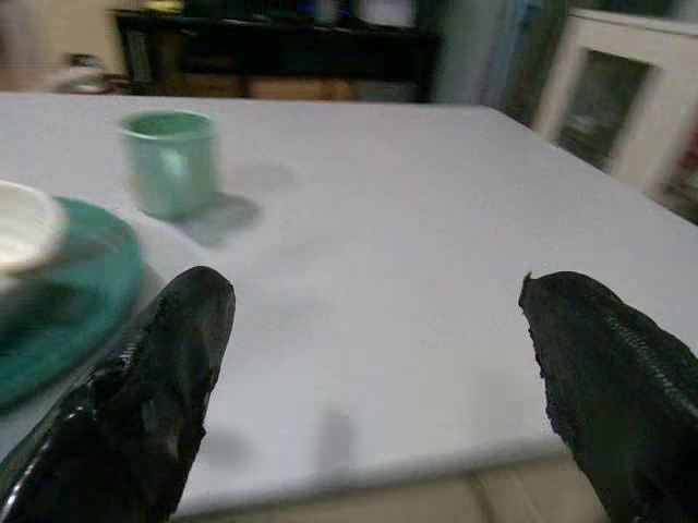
point (89, 252) / point (180, 194) distance (inches) = 3.8
point (563, 402) / point (558, 376) distance (inches) = 0.2
point (626, 133) / point (333, 428) distance (inches) = 37.7
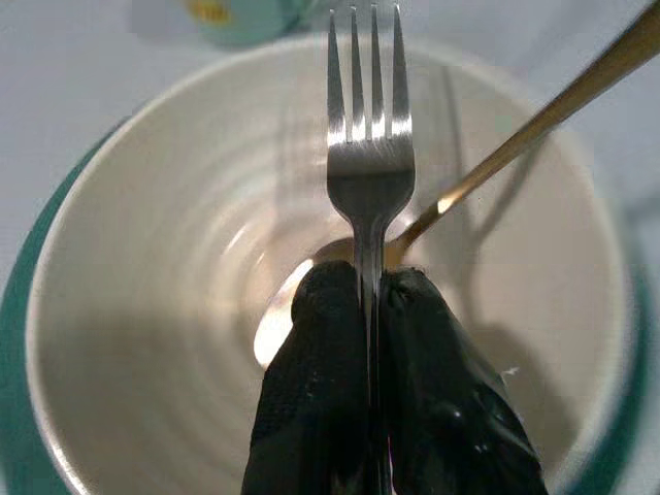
point (375, 121) / point (375, 308) distance (inches) = 2.3
point (437, 85) / point (267, 127) distance (inches) = 2.4
point (208, 173) / point (183, 259) distance (inches) = 1.3
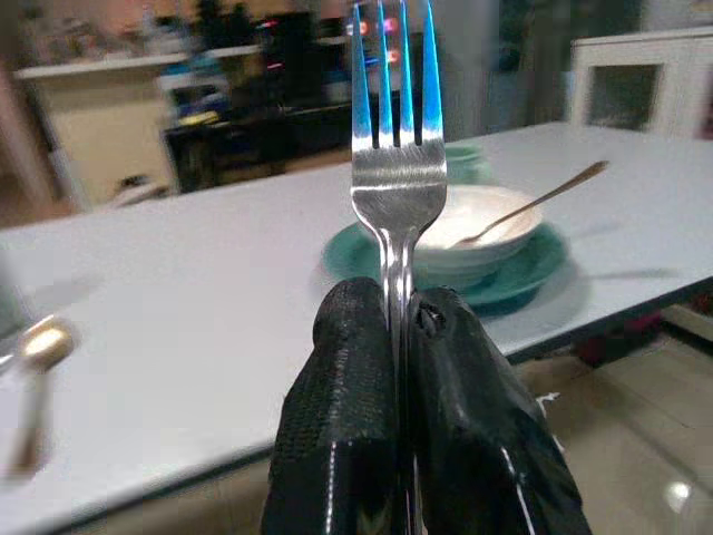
point (513, 346) / point (501, 222) distance (inches) = 5.2
point (390, 32) / point (548, 289) distance (inches) = 12.3
point (550, 340) / point (588, 305) distance (inches) = 2.2
